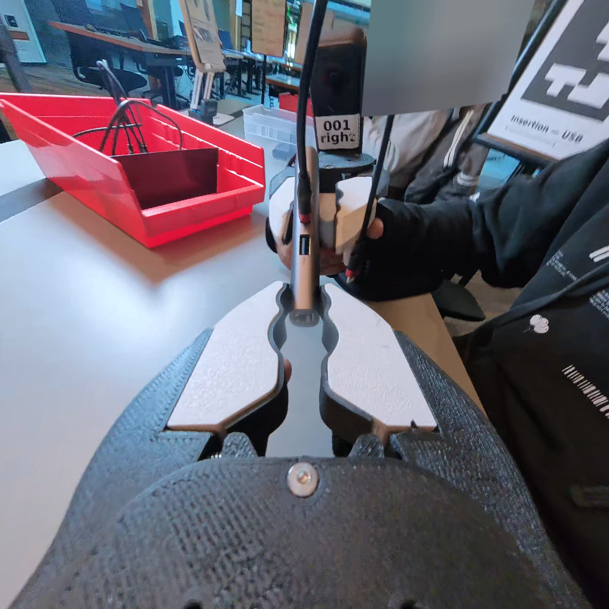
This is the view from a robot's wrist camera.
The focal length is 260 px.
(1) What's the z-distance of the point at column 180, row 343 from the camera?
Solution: 9.3 in
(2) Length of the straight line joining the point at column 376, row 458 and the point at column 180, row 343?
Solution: 8.9 in
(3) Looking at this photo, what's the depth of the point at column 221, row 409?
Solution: 2.6 in
